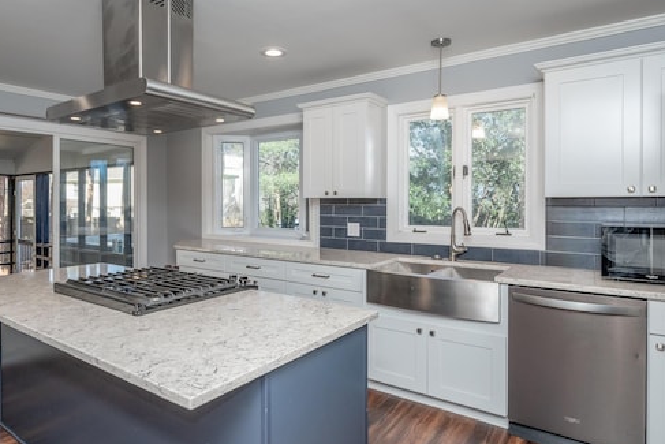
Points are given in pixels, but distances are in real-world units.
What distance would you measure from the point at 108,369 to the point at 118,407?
0.59 m

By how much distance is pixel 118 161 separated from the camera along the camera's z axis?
4725mm

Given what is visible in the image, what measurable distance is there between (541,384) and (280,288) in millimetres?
1815

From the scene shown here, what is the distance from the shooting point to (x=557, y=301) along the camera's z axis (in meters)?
2.33

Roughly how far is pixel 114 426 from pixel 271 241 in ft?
8.79

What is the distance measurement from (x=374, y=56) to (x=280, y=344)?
244cm

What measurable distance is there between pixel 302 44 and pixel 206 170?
2.23m

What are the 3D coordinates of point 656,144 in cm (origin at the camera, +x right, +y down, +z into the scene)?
(169, -41, 235)

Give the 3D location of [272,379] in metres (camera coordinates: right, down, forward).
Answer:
(-0.19, 0.48, 1.32)

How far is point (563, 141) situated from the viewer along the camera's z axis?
259 cm

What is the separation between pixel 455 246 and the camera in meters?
3.14

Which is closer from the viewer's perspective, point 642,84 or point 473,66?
point 642,84

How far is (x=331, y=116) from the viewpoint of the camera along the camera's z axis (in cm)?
344

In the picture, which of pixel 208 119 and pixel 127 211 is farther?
pixel 127 211

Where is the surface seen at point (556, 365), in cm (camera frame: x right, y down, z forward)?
(117, 75, 237)

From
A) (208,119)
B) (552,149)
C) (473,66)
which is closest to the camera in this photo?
(208,119)

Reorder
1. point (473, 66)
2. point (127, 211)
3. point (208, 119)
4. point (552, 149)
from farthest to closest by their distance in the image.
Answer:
point (127, 211)
point (473, 66)
point (552, 149)
point (208, 119)

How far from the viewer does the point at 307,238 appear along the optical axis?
13.5ft

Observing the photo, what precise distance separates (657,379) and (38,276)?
10.8 feet

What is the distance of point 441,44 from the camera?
2.86m

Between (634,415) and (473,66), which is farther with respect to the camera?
(473,66)

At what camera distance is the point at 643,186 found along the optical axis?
2387 millimetres

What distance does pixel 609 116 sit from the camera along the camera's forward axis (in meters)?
2.44
